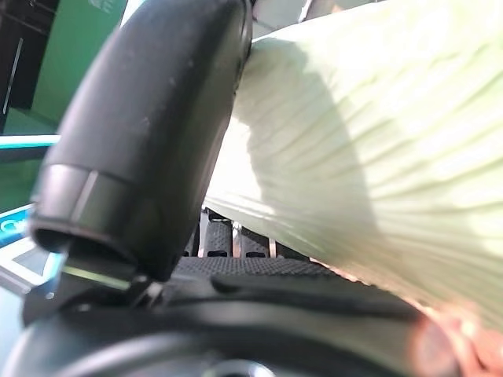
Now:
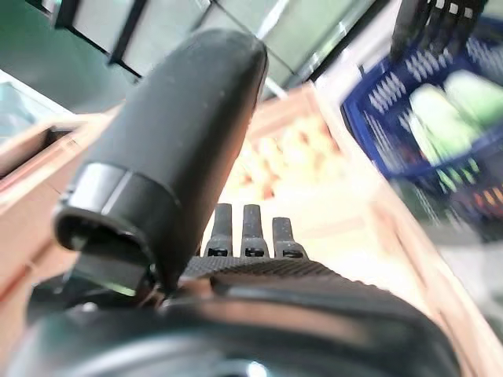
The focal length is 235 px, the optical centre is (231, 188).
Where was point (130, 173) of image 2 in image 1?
moved
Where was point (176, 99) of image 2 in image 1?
moved
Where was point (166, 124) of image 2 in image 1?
moved
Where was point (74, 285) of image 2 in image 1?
on the gripper
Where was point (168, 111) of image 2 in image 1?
moved
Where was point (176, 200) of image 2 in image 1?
on the gripper
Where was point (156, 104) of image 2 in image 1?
moved
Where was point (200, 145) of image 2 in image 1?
on the gripper
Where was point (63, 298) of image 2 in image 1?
on the gripper
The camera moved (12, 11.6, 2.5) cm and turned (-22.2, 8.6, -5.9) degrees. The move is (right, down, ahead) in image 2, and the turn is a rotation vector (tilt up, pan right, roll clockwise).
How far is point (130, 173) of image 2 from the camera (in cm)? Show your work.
Same point in image 1: it moved, so can't triangulate
Estimated depth ≈ 5.2 cm
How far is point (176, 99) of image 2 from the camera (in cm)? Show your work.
Same point in image 1: it moved, so can't triangulate
Estimated depth ≈ 6.5 cm
